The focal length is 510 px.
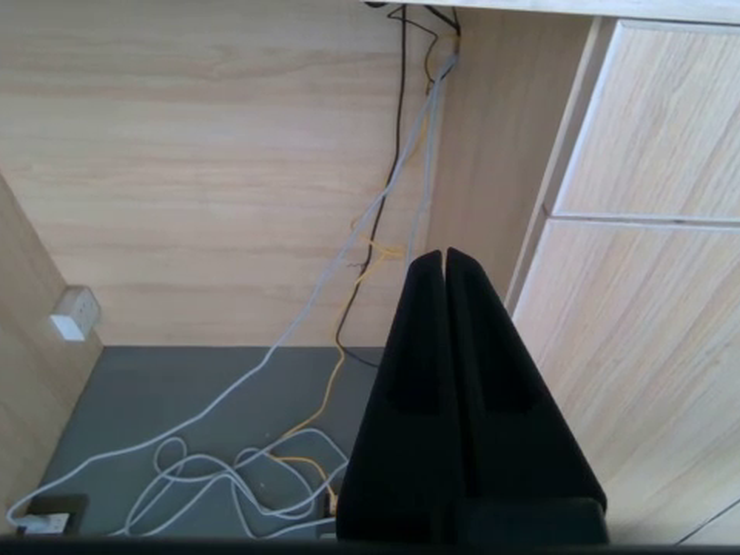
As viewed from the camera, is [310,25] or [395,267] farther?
[395,267]

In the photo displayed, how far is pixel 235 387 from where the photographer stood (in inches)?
46.72

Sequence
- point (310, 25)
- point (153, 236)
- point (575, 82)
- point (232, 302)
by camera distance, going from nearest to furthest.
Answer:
point (575, 82)
point (310, 25)
point (153, 236)
point (232, 302)

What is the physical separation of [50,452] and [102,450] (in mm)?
97

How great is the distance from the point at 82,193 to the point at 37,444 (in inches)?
19.95

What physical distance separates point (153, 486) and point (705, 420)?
989 mm

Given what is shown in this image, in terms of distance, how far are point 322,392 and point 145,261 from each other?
466 millimetres

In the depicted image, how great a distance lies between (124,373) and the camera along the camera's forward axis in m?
1.220

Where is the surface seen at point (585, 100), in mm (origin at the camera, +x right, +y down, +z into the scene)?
(128, -104, 296)

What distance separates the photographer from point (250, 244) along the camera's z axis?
1.033 meters

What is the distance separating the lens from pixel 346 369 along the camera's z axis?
121.1 cm

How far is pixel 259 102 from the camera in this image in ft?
2.698

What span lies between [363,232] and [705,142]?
716 mm

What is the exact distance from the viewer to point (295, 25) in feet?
2.425

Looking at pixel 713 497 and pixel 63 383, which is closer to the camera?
pixel 713 497

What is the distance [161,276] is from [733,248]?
3.335ft

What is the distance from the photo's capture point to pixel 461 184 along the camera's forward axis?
62.9 centimetres

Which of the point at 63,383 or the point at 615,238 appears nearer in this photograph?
the point at 615,238

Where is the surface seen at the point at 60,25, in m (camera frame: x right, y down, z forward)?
(-0.428, -0.352, 0.762)

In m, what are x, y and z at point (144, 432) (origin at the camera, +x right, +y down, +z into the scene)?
(-0.477, 0.333, 1.129)

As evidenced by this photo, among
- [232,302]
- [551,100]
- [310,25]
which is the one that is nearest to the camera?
[551,100]

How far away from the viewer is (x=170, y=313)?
1.190 meters

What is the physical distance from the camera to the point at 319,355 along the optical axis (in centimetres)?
123.9
